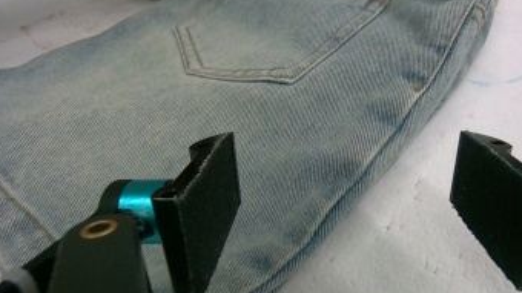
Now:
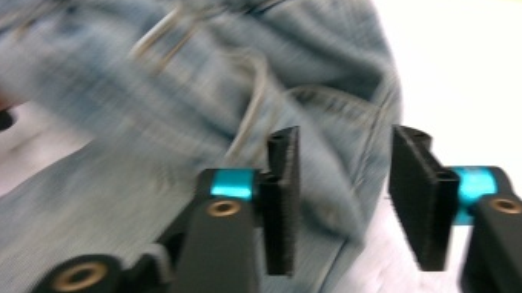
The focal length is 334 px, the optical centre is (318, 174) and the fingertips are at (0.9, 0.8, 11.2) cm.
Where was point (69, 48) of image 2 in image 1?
out of view
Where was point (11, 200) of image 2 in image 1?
[24, 72]
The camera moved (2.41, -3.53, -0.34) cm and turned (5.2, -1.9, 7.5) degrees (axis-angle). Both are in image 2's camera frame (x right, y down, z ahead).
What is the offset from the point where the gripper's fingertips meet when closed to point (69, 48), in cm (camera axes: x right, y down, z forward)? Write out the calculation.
Same point in image 1: out of view, so can't triangulate
Estimated depth ≈ 12.7 cm
Right of the camera = (x − centre x) × depth / focal length = (69 − 318) × 12.7 / 334 = -9.5 cm
Down from the camera = (y − centre y) × depth / focal length = (48 − 174) × 12.7 / 334 = -4.8 cm
Offset = (right, down, depth) − fingertips = (-9.5, -4.8, 12.7) − (0.9, 0.8, 11.2) = (-10.4, -5.6, 1.5) cm
Would closing now pinch that exact spot? no
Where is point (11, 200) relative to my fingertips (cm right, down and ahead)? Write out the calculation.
Same point in image 1: (24, 72)
Lens distortion: small
Corrected for the turn = (24, 72) rotated by (-5.2, 1.9, -7.5) degrees = (40, 143)
Shift in y = 143 − 200 = -57 px
Pixels from centre = 143 − 174 = -31 px
Depth = (focal length × move down − pixels from centre × move ahead) / shift = (334 × (-3.53) − (-31) × (-0.34)) / (-57) = (-1179.02 − 10.54) / (-57) = -1189.56 / (-57) = 20.9 cm
Right of the camera ≈ -19.4 cm
Down from the camera ≈ 1.6 cm
Offset = (right, down, depth) − fingertips = (-19.4, 1.6, 20.9) − (0.9, 0.8, 11.2) = (-20.3, 0.8, 9.7) cm
Would closing now pinch that exact spot? no
